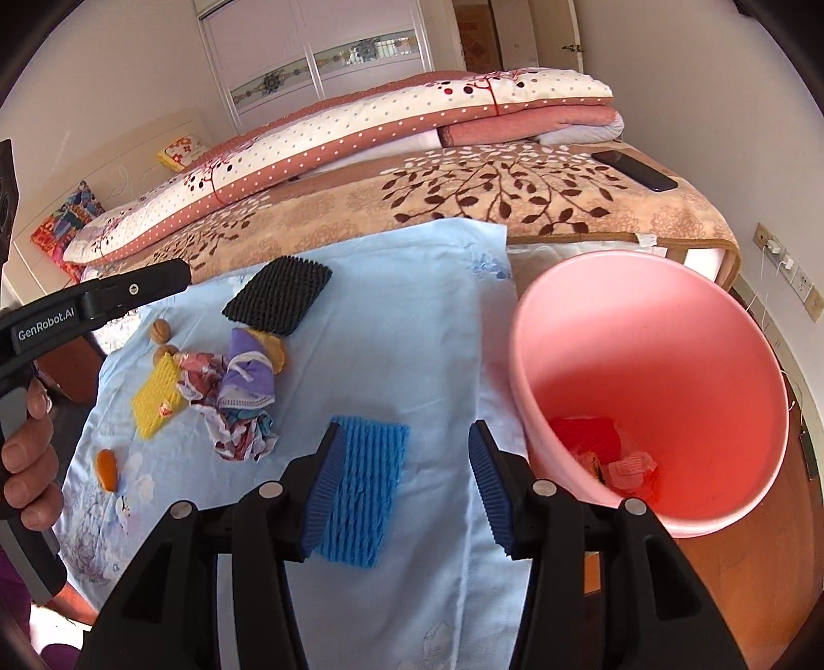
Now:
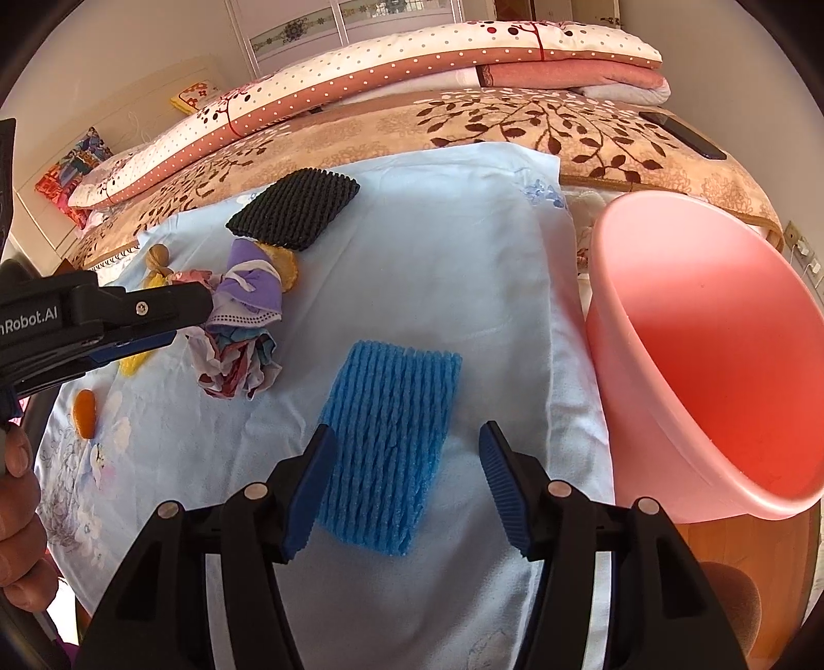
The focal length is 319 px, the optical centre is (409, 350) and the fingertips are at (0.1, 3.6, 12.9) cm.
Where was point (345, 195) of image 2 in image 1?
[320, 282]
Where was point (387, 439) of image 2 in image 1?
[356, 487]
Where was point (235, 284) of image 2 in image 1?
[238, 375]
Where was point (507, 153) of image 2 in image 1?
[458, 230]
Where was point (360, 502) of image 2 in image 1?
[339, 531]
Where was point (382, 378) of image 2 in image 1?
[351, 442]
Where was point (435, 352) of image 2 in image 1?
[390, 422]
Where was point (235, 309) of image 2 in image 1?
[239, 395]
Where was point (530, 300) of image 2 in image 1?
[465, 375]
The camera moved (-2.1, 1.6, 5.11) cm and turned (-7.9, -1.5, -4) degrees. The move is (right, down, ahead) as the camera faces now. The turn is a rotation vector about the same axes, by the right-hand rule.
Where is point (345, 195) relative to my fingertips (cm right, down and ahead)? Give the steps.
Same point in image 1: (320, 282)
Lens distortion: too large to triangulate
Estimated depth ~ 24.4 cm
Right of the camera ~ -5.4 cm
Down from the camera ~ -13.1 cm
Offset = (right, down, depth) - fingertips = (-5.4, -13.1, 24.4) - (0.1, 3.6, 12.9) = (-5.5, -16.7, 11.5) cm
If I closed now, would that point be between the fingertips? no
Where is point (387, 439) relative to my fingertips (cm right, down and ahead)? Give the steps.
Same point in image 1: (356, 487)
Lens distortion: too large to triangulate
Estimated depth ~ 12.3 cm
Right of the camera ~ -0.9 cm
Down from the camera ~ 3.6 cm
Offset = (right, down, depth) - fingertips = (-0.9, 3.6, 12.3) - (0.1, 3.6, 12.9) = (-1.0, 0.0, -0.6) cm
If I closed now, would that point be between the fingertips? yes
